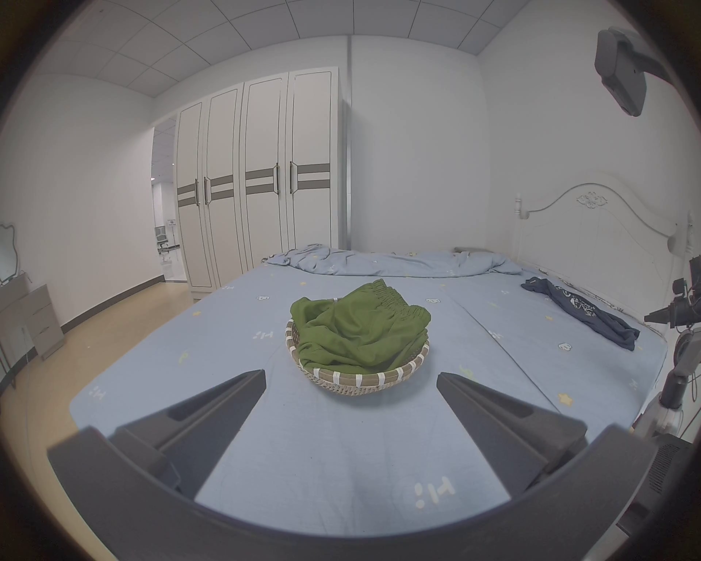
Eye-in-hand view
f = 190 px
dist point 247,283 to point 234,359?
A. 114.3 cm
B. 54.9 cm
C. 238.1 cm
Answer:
B
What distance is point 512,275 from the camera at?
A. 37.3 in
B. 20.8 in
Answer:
A
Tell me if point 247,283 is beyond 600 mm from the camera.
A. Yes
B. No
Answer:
A
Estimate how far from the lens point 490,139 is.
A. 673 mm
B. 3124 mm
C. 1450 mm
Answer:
C
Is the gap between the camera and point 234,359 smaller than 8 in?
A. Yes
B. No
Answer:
B
